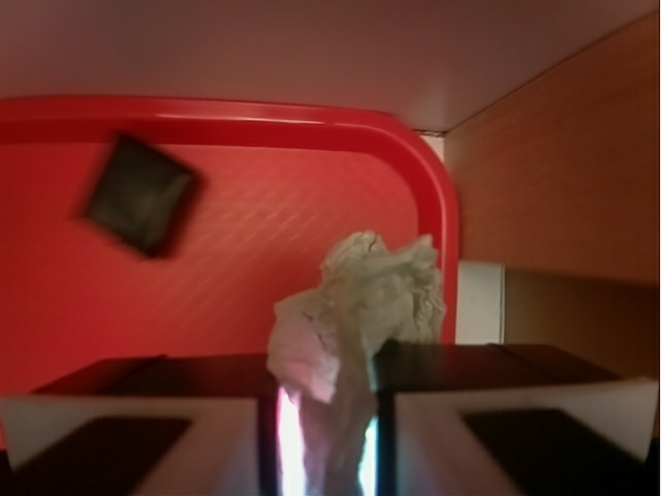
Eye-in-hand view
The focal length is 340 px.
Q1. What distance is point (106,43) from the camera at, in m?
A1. 0.114 m

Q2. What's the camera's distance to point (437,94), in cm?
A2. 15.6 cm

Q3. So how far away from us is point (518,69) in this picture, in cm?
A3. 13.2 cm

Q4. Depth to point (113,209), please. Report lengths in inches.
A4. 5.8 in

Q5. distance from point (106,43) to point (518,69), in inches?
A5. 6.3 in

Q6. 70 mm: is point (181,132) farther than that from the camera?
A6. Yes

